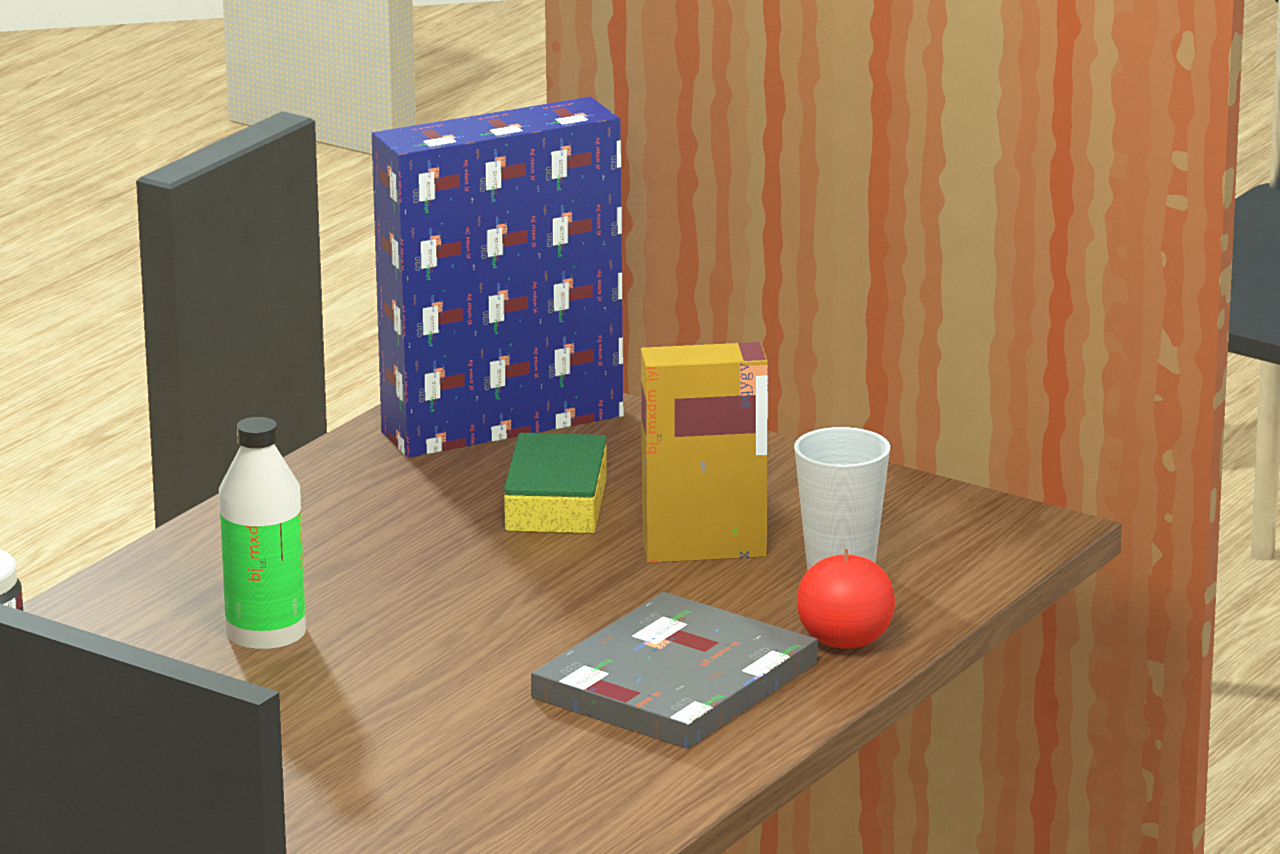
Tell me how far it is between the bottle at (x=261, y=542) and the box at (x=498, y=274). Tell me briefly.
roughly 0.43 metres
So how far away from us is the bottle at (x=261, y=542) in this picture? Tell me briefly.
Somewhere near 3.50 metres.
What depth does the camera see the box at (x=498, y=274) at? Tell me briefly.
Close to 3.83 metres.
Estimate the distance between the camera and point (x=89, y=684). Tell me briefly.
Close to 2.83 metres.
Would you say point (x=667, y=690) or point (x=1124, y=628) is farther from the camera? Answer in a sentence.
It would be point (x=1124, y=628).
